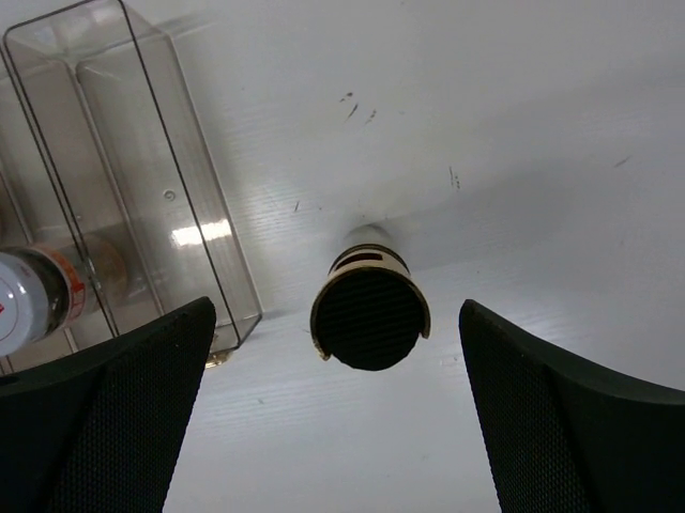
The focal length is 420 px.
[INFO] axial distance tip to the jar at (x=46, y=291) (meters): 0.06
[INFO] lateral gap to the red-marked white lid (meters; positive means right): -0.18
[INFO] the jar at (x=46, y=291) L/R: left
